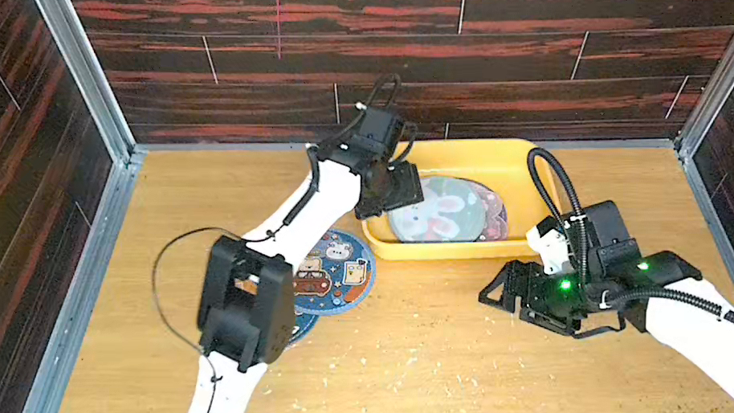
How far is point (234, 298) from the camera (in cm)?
64.4
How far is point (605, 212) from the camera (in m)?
0.671
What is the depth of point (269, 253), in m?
0.623
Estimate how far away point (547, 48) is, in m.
1.058
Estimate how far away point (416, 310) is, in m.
0.988
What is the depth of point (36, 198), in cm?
95.3
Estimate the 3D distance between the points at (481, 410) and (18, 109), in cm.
84.0
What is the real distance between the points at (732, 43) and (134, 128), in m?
1.159
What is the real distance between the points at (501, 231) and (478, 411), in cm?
32.7
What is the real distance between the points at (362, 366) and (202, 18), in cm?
63.9
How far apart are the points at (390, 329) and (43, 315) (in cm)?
57.7
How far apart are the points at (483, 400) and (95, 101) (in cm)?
89.1
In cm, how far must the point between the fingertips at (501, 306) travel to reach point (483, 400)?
15.6
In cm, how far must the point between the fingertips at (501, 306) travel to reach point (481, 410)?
16.7
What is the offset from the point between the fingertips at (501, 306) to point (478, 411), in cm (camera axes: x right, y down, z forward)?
-2.8, 16.2, 3.3
